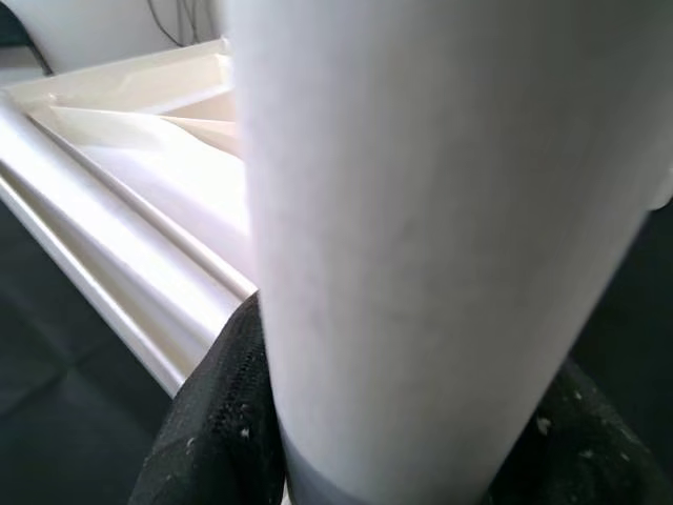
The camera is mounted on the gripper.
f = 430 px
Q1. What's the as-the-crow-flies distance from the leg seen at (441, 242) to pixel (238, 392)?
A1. About 36 mm.

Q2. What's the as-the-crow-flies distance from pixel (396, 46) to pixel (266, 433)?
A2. About 53 mm.

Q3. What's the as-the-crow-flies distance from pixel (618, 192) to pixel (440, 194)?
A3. About 21 mm.

